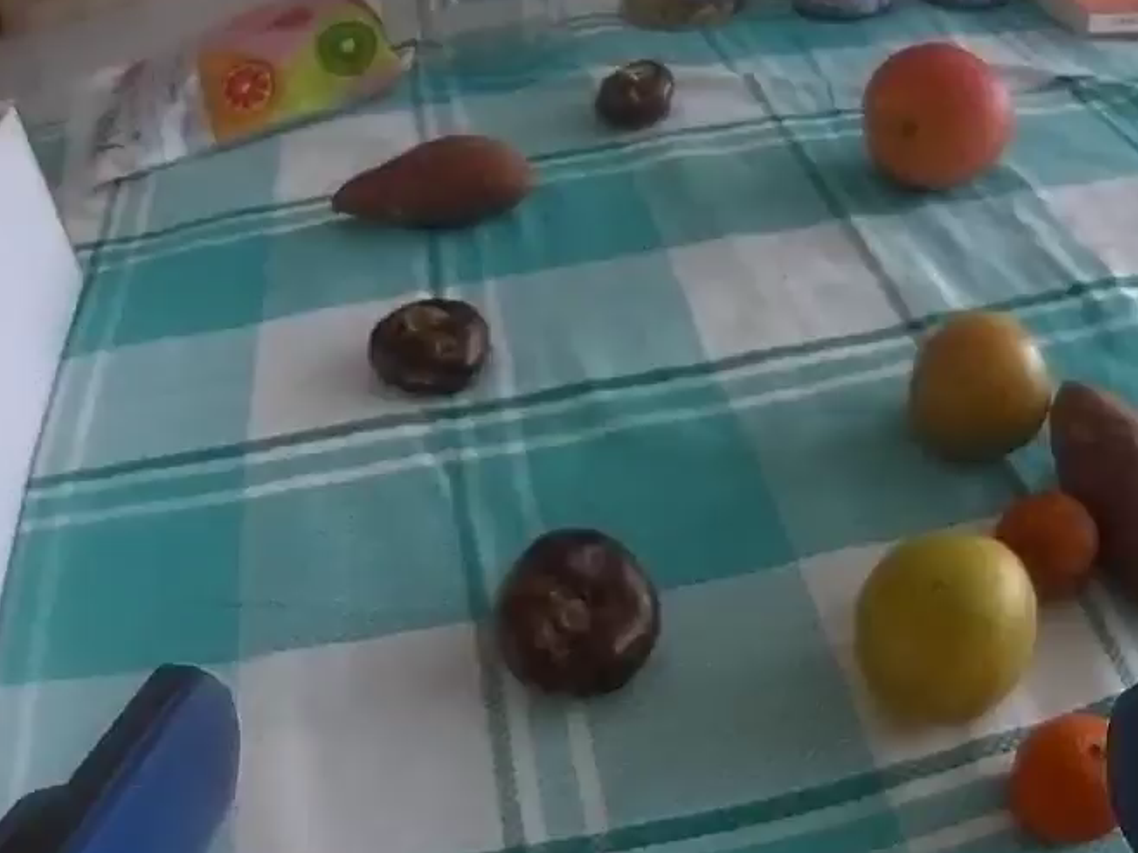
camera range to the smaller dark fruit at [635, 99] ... 52.6 centimeters.
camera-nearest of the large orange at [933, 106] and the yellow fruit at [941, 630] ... The yellow fruit.
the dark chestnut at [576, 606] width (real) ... 4.5 centimeters.
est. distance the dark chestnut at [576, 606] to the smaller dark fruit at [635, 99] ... 31.1 centimeters.
